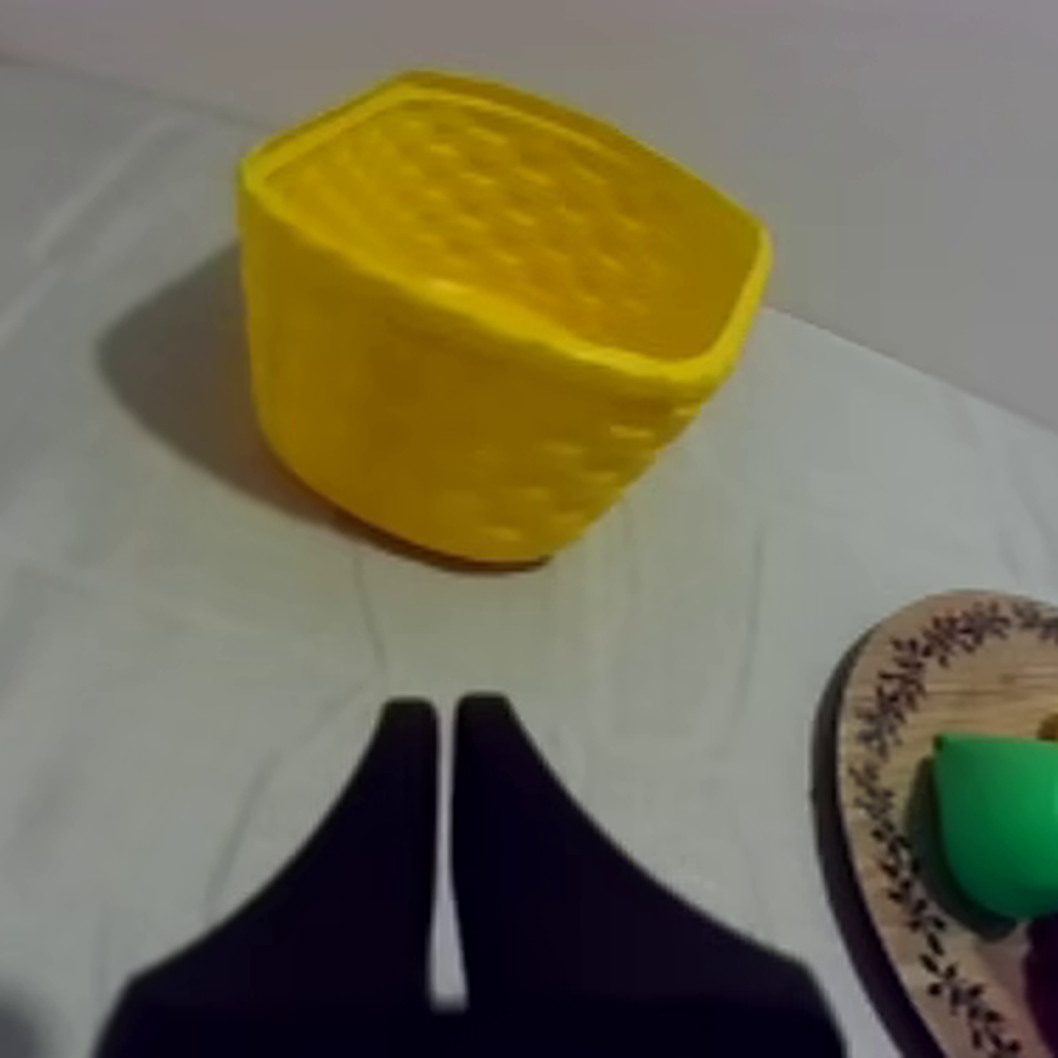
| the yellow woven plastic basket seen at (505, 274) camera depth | 56cm |
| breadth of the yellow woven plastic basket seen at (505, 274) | 18cm |
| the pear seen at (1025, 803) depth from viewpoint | 34cm |
